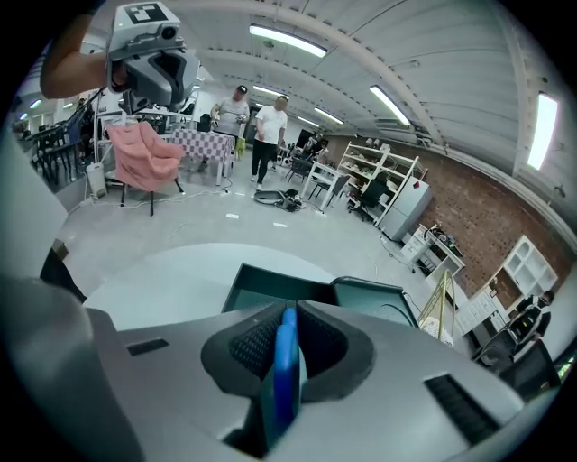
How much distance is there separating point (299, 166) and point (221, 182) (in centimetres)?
225.7

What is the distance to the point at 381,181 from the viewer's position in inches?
121.62

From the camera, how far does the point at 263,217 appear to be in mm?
1701

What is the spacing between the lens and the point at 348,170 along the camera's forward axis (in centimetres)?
466.6

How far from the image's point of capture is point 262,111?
1.740 meters

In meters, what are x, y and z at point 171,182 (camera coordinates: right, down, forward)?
(-1.810, -0.760, 1.592)

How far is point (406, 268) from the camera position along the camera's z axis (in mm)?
2014

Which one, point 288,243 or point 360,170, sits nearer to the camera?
point 288,243

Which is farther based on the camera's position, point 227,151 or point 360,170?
point 360,170

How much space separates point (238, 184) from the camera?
7.450 ft

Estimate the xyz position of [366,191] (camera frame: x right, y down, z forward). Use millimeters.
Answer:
(1982, -1099, 3278)

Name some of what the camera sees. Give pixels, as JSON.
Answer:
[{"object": "container", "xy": [261, 286]}, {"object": "blue handle", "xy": [282, 361]}, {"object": "pink-draped chair", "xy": [143, 153]}]

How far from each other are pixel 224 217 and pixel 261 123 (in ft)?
5.591

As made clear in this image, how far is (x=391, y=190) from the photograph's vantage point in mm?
2822

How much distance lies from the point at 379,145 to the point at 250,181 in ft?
13.653

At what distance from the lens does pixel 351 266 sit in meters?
1.511

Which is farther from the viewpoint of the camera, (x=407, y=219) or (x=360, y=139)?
(x=360, y=139)

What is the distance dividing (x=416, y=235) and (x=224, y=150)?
381.8cm
